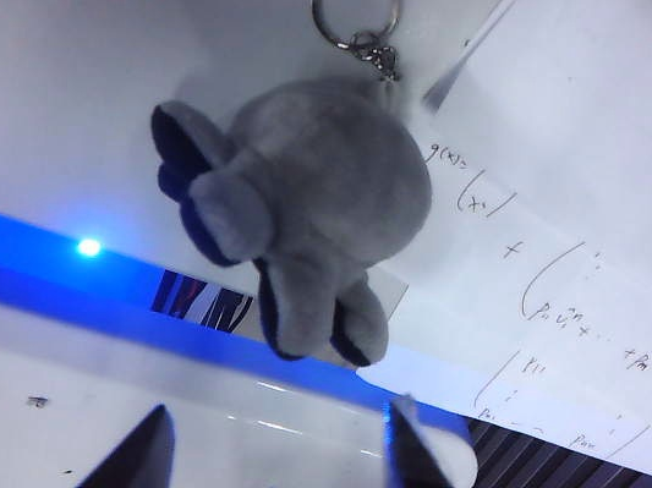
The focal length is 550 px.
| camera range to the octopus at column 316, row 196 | 128 millimetres |
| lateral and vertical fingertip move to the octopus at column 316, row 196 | right 5 millimetres / up 14 millimetres |
